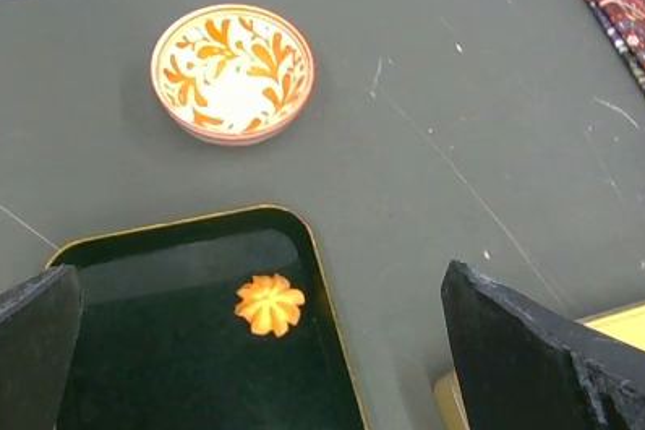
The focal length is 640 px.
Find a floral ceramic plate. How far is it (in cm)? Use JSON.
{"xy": [234, 68], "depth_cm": 48.6}
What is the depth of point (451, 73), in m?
0.520
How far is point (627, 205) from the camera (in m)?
0.470
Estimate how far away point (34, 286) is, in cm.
12.8
